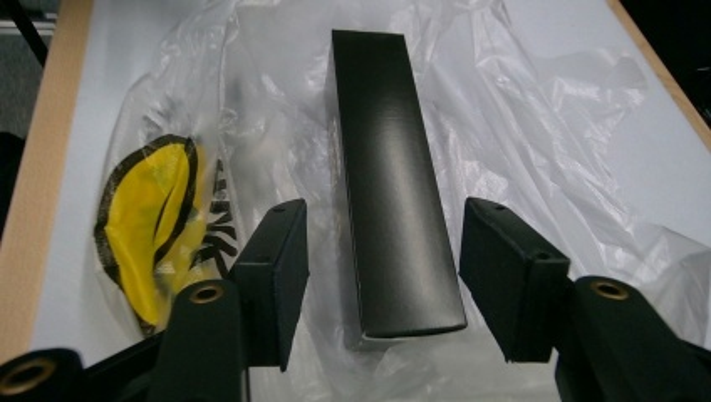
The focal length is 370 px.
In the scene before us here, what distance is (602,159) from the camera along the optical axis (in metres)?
0.30

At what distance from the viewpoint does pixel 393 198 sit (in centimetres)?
17.9

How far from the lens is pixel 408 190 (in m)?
0.18

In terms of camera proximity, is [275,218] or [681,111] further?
[681,111]

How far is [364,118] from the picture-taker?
201mm

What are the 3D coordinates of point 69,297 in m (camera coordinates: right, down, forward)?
(-0.148, 0.050, 0.188)

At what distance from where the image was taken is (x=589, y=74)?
34.9 centimetres

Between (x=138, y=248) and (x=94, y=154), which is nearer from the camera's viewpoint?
(x=138, y=248)

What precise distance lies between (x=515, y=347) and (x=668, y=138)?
1.231 feet

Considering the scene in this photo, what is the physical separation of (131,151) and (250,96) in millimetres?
82

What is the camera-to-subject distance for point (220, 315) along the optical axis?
61 mm

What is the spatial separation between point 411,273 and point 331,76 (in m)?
0.14

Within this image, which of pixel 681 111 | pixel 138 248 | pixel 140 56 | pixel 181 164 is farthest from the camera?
pixel 681 111

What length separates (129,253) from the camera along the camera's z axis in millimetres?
164

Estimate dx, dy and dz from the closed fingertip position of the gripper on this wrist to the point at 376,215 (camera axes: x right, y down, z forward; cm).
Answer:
(0.1, 0.0, 6.1)

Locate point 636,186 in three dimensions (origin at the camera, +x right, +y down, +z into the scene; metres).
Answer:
(0.234, -0.012, 0.300)

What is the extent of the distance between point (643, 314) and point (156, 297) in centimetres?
16.8

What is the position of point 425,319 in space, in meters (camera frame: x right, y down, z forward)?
(0.030, 0.050, 0.155)

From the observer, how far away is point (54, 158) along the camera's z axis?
0.22 metres

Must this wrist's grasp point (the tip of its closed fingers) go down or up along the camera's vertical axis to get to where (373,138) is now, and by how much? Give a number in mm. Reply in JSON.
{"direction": "up", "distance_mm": 40}

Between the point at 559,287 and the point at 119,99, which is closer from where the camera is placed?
the point at 559,287

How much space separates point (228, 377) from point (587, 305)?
59 mm

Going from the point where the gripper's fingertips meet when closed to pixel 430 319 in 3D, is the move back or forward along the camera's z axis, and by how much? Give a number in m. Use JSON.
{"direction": "forward", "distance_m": 0.043}

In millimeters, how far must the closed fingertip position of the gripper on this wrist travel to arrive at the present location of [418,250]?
63

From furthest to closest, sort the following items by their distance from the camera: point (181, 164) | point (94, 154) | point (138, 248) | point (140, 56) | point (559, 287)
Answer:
point (140, 56) → point (94, 154) → point (181, 164) → point (138, 248) → point (559, 287)

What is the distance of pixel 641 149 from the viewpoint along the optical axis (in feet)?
1.05

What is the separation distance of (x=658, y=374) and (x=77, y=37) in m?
0.34
